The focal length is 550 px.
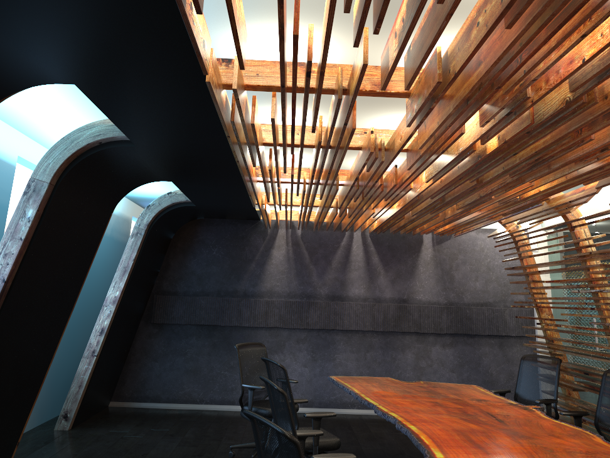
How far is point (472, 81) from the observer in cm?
291

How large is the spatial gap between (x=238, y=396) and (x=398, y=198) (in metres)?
4.79

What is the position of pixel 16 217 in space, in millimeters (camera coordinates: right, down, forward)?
(-2427, -100, 4680)

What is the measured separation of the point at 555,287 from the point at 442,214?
1.69 m

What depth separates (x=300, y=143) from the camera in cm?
414

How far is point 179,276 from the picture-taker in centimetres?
958

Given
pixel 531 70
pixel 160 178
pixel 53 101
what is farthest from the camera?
pixel 160 178

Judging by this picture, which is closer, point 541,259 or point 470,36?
point 470,36

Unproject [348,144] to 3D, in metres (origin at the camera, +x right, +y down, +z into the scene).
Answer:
(0.33, -0.64, 4.13)

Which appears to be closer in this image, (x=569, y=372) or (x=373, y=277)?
(x=569, y=372)

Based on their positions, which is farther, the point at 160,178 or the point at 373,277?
the point at 373,277

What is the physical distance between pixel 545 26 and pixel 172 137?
3.16 metres

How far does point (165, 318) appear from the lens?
31.1 feet

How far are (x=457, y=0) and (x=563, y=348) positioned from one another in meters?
7.13

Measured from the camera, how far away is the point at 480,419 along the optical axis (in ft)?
16.5

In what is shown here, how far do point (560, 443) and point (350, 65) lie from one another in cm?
314

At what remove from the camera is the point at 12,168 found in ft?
21.0

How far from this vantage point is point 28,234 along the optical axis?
470cm

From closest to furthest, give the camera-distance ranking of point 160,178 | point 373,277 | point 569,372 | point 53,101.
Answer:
point 53,101 → point 160,178 → point 569,372 → point 373,277

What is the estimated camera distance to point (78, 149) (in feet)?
15.6

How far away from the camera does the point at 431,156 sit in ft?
14.4

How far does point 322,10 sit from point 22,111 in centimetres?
385

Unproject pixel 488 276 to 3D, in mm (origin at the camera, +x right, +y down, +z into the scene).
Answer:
(3186, 802, 9734)
